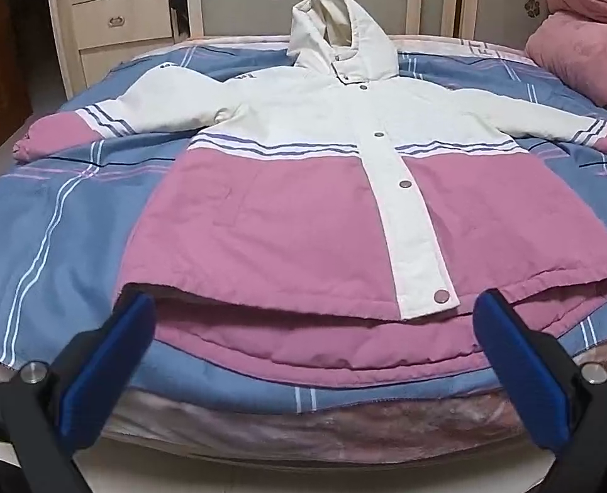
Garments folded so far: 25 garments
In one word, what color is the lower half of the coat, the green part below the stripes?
Pink
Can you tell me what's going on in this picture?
A white and pink hooded jacket is spread out on a bed with a blue striped cover, with two blue-padded gripper fingers in the foreground.
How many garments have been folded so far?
25 garments
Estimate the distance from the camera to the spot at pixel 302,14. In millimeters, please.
802 mm
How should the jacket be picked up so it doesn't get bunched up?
Grip it by both shoulders and lift it gently so it hangs straight.
